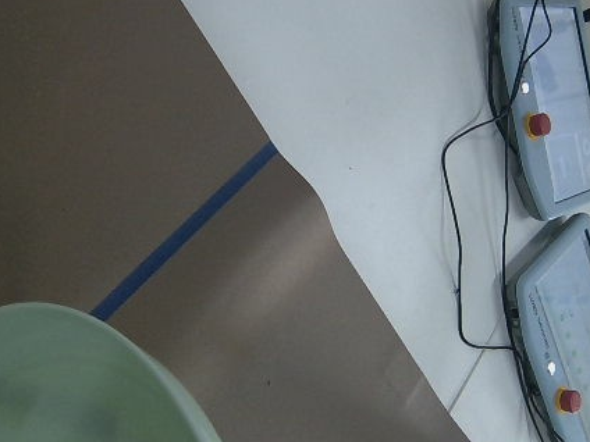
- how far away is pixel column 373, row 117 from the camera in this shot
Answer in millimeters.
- 697 mm
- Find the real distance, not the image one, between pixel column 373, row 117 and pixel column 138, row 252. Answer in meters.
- 0.374 m
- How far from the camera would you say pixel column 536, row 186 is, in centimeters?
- 83.8 cm
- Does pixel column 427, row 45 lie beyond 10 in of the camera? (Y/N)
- Y
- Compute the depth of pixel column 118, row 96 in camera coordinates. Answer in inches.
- 15.6 in
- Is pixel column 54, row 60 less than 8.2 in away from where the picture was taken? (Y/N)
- N
